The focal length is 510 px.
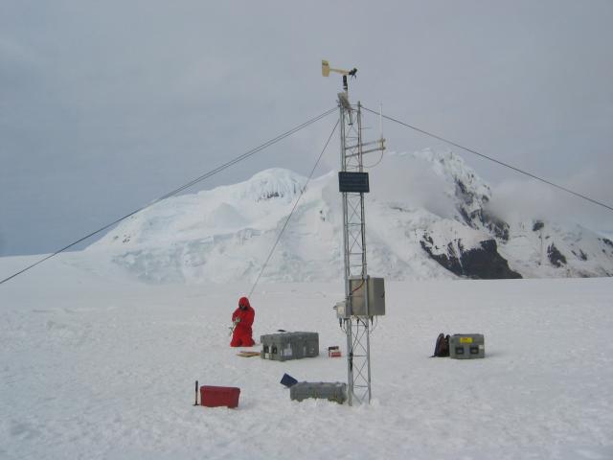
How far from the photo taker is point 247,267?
4491 centimetres

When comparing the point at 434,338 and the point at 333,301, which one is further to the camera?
the point at 333,301

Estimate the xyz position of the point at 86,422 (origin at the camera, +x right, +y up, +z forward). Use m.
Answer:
(-2.92, -2.55, 6.82)

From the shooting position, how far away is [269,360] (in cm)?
1166

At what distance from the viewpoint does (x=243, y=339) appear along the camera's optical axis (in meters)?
13.7

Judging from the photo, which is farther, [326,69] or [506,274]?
[506,274]

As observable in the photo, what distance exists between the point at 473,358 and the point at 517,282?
35.9 metres

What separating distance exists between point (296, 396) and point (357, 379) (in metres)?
2.02

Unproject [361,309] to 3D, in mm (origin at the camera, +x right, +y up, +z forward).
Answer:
(795, -1141, 7418)

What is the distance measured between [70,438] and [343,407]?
352cm

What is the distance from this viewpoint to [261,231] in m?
50.9

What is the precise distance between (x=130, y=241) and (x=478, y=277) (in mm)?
46321

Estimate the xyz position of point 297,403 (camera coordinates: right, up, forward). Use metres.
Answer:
(-0.13, -2.54, 7.50)

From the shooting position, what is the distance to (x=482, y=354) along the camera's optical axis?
10.9 metres

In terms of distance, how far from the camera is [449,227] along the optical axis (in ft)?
213

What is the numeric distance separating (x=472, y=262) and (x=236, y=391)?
68855mm

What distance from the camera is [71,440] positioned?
20.0 feet

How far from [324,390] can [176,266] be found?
1568 inches

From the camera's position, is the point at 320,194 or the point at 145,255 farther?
the point at 320,194

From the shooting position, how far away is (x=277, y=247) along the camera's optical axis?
1922 inches

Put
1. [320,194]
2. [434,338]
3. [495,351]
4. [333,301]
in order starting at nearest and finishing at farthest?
[495,351] → [434,338] → [333,301] → [320,194]

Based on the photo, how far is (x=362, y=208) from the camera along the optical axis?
24.4ft

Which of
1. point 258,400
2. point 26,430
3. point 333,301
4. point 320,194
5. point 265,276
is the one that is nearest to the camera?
point 26,430
